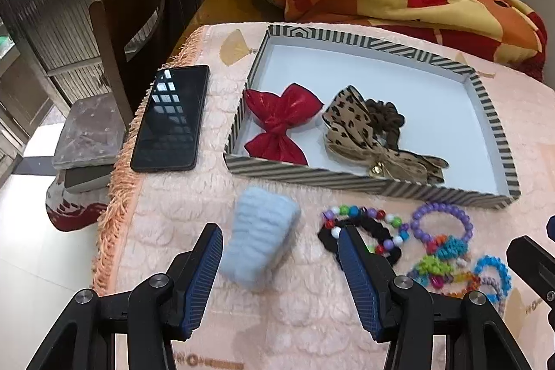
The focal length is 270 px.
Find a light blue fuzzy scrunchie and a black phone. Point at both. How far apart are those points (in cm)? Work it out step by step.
Light blue fuzzy scrunchie: at (264, 220), depth ≈ 19.4 cm
Black phone: at (166, 144), depth ≈ 26.6 cm
Offset in the image plane ≈ 12.7 cm
Depth offset = 26.6 − 19.4 = 7.2 cm
Straight-line distance = √(offset in the image plane² + depth offset²) = √(12.7² + 7.2²) = 14.6 cm
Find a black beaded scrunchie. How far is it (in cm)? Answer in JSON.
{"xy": [362, 221], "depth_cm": 22.4}
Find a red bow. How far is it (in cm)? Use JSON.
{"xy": [298, 105], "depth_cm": 27.2}
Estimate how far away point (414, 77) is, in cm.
33.6
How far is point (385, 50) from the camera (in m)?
0.334
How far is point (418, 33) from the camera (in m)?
0.365
